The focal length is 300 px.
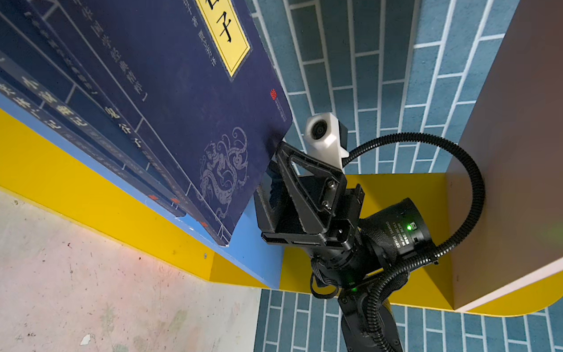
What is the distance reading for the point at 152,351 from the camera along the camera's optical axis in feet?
1.283

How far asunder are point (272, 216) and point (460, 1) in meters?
0.353

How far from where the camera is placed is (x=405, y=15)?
1.389 ft

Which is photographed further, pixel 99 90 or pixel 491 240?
pixel 491 240

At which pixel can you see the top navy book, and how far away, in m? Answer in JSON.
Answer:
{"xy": [133, 61], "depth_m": 0.135}

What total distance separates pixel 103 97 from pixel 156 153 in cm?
3.4

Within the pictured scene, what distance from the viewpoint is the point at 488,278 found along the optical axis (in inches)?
11.82

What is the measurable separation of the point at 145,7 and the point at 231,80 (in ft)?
0.234

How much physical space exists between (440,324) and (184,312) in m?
0.617

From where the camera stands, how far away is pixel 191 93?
171 mm

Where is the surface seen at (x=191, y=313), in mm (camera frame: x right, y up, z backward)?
(-155, -220, -483)

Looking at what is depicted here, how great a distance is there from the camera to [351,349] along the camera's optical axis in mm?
287

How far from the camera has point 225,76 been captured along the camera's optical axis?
19.8 centimetres

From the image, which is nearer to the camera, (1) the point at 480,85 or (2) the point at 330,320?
(1) the point at 480,85

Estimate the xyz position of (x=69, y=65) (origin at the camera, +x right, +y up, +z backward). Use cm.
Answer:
(-8.2, 3.9, -11.5)

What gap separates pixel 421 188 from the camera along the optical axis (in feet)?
1.600

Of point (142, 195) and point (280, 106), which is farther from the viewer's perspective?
point (280, 106)

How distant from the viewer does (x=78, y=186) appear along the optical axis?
28.7cm
